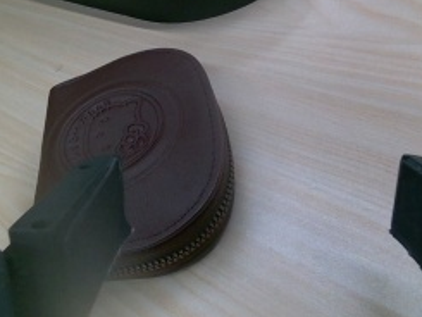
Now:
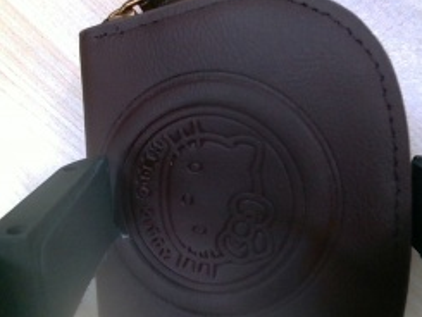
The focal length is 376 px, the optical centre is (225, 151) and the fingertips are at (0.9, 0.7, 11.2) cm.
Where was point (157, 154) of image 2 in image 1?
[83, 121]
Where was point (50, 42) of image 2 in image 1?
[31, 127]
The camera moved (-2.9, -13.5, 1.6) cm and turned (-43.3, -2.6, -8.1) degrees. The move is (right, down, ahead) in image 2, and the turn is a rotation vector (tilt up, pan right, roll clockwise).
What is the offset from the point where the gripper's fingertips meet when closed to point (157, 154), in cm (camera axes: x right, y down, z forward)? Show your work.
In image 1: (83, 121)
Lens distortion: small
Without the rotation = (83, 121) rotated by (43.3, 2.6, 8.1) degrees = (72, -294)
Disparity in y = -294 - 154 = -448 px
Pixels from centre = -294 - 151 = -445 px
Depth = (focal length × move down - pixels from centre × move ahead) / disparity = (376 × (-13.5) - (-445) × 1.6) / (-448) = (-5076 - (-712)) / (-448) = -4364 / (-448) = 9.7 cm
Right of the camera = (x - centre x) × depth / focal length = (157 - 225) × 9.7 / 376 = -1.8 cm
Down from the camera = (y - centre y) × depth / focal length = (154 - 151) × 9.7 / 376 = 0.1 cm
From the fingertips = (right, down, depth) - fingertips = (-1.8, 0.1, 9.7) - (0.9, 0.7, 11.2) = (-2.7, -0.6, -1.5) cm
Between the fingers? maybe
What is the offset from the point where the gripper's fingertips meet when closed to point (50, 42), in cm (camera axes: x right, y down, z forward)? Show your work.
In image 1: (31, 127)
Lens distortion: small
Without the rotation = (31, 127) rotated by (43.3, 2.6, 8.1) degrees = (-3, -293)
Disparity in y = -293 - 42 = -335 px
Pixels from centre = -293 - 151 = -444 px
Depth = (focal length × move down - pixels from centre × move ahead) / disparity = (376 × (-13.5) - (-444) × 1.6) / (-335) = (-5076 - (-710.4)) / (-335) = -4365.6 / (-335) = 13.0 cm
Right of the camera = (x - centre x) × depth / focal length = (50 - 225) × 13.0 / 376 = -6.1 cm
Down from the camera = (y - centre y) × depth / focal length = (42 - 151) × 13.0 / 376 = -3.8 cm
From the fingertips = (right, down, depth) - fingertips = (-6.1, -3.8, 13.0) - (0.9, 0.7, 11.2) = (-7.0, -4.5, 1.8) cm
Between the fingers? no
